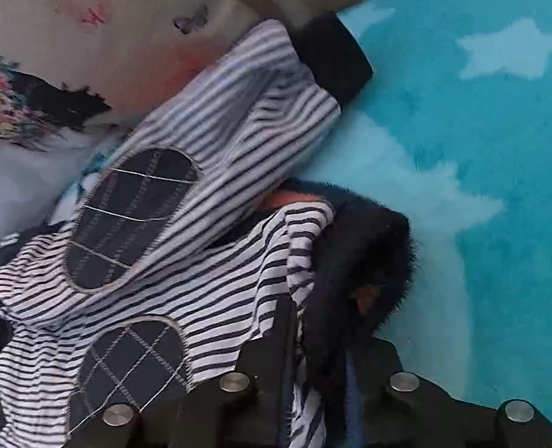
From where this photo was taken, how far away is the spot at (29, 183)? around 34.6 centimeters
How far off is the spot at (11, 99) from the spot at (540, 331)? around 37.0 centimeters
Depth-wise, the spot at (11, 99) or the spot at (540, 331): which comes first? the spot at (540, 331)
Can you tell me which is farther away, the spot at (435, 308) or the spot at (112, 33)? the spot at (112, 33)
